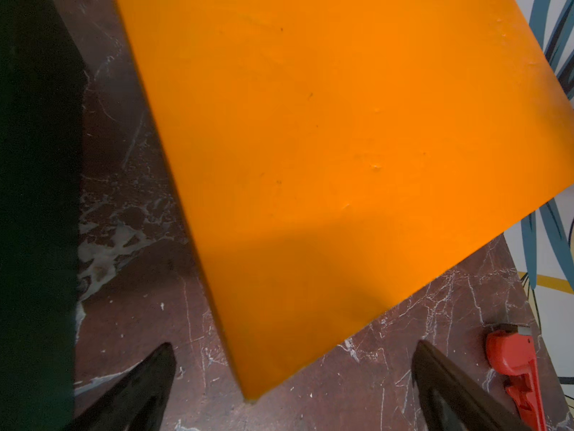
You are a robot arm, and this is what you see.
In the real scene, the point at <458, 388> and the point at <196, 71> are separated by 13.7 centimeters, point to point.
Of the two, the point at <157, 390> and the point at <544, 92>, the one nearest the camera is the point at <157, 390>.
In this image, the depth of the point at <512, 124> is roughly 17.0 centimeters.
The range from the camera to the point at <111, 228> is 18.1 centimeters.
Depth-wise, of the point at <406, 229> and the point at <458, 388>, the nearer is the point at <458, 388>.
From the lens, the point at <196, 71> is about 9.9 centimeters away.
